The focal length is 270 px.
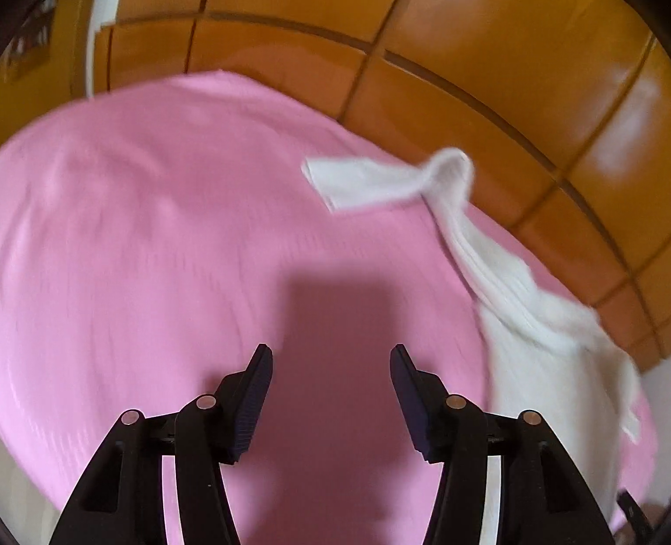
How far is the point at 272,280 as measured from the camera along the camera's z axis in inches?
7.01

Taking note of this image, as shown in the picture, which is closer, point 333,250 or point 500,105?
point 333,250

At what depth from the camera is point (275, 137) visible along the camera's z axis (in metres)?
0.308

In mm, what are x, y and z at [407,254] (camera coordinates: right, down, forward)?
(69, -18, 250)

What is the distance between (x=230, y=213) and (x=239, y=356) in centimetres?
11.5

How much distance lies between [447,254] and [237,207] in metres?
0.218

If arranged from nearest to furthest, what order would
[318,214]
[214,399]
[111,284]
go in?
[214,399]
[111,284]
[318,214]

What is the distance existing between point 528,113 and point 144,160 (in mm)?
504

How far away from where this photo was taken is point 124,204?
167 mm

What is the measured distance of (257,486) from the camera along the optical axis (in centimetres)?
10.2

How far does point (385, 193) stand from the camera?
0.268 meters

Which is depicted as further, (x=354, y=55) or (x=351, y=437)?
(x=354, y=55)

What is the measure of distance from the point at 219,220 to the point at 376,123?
0.320 m

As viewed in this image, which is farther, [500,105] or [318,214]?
[500,105]

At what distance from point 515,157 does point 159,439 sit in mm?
505

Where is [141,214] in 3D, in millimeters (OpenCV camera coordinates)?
(-151, -46, 167)

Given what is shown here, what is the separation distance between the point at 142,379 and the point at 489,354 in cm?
26.3

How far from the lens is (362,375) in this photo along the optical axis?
16.1cm

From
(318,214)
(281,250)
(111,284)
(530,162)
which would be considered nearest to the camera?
(111,284)

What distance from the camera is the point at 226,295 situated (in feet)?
0.524

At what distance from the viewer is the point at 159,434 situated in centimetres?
6.0

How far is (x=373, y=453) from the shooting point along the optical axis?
13.2cm

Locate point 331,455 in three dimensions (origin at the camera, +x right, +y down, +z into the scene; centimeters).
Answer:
(-0.2, 10.1, 12.5)
